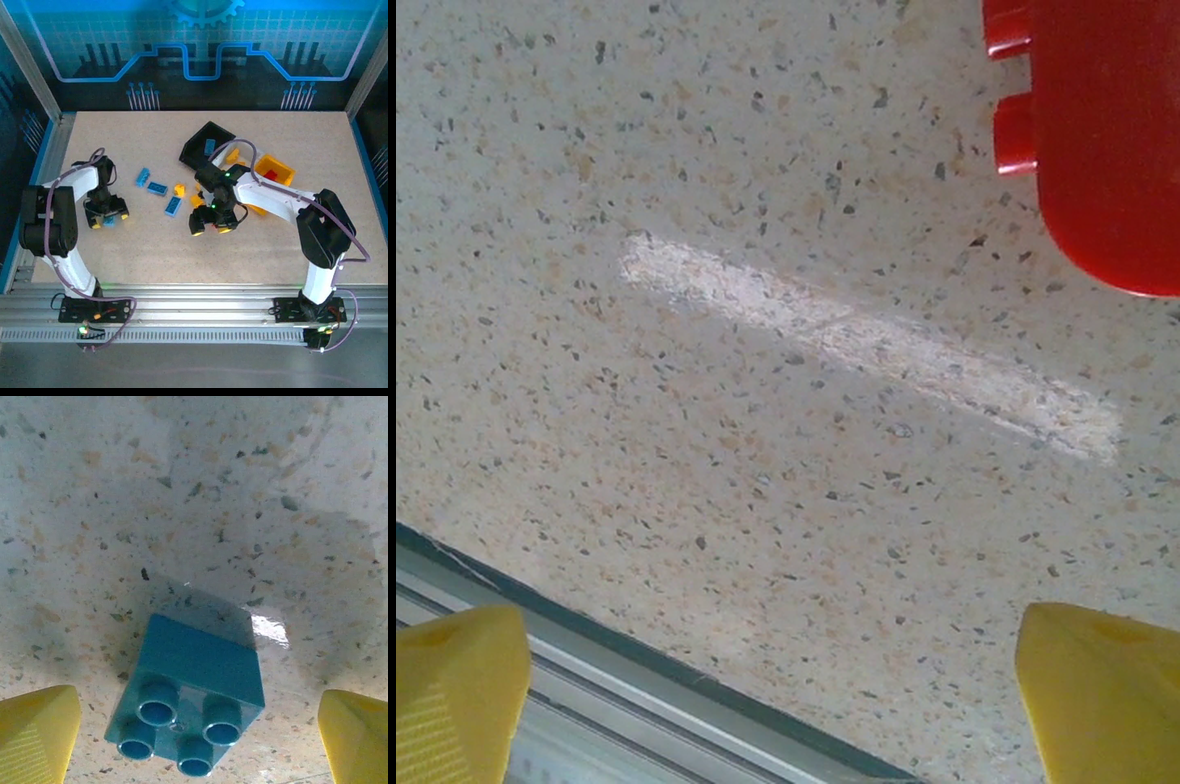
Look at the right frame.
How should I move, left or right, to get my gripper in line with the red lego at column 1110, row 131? Right
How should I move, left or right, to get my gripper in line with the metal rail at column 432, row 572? Left
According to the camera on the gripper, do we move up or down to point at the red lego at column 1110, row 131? Up
